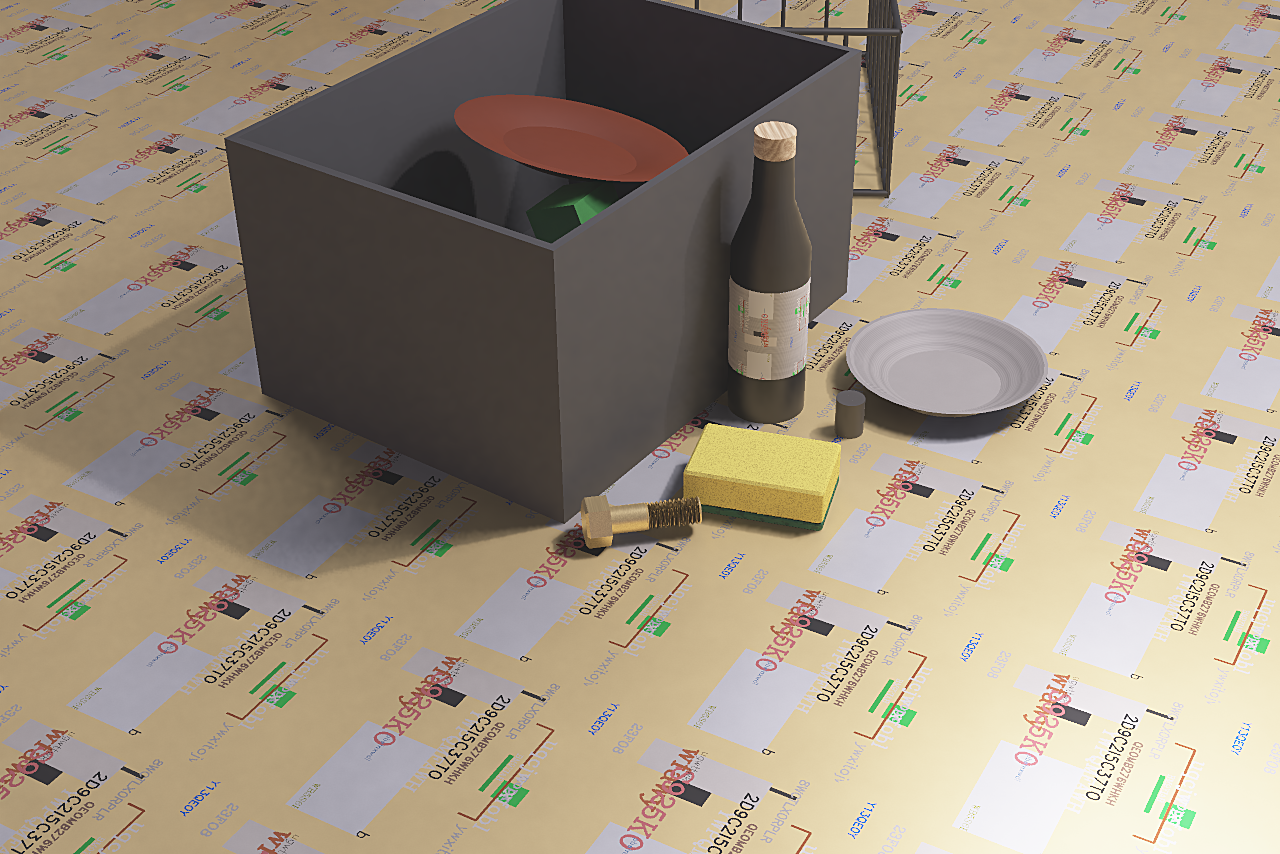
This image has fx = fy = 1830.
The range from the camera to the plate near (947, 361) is 1.5 metres.
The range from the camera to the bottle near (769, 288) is 1.3 metres.
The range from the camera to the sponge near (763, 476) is 1.3 metres.
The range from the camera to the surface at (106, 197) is 1.7 metres.
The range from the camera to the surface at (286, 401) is 1.4 metres.
